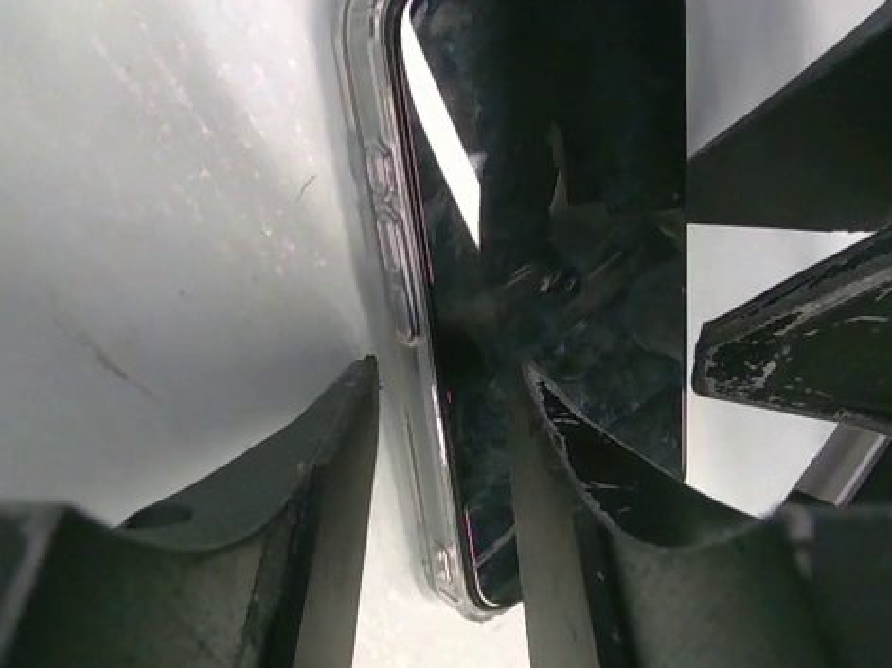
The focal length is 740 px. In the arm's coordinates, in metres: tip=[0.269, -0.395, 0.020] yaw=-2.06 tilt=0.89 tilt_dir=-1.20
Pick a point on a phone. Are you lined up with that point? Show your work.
Phone: pixel (517, 74)
Going straight down, the gripper lands at: (436, 375)
Error right in the image ≈ 0.015 m
Error up in the image ≈ 0.059 m
Image right, in the arm's axes = (cos(yaw), sin(yaw)) = (cos(-2.06), sin(-2.06)) = (-0.470, -0.883)
Image up, in the arm's axes = (-sin(yaw), cos(yaw)) = (0.883, -0.470)
Move = error right * image right + error up * image up = 0.015 * (-0.470, -0.883) + 0.059 * (0.883, -0.470) = (0.045, -0.041) m
Target = tip + move = (0.269, -0.395) + (0.045, -0.041) = (0.314, -0.436) m
Length of the move = sqrt(0.045^2 + (-0.041)^2) = 0.061 m
Lined up (within 0.02 m)? 0.061 >= 0.02, so no
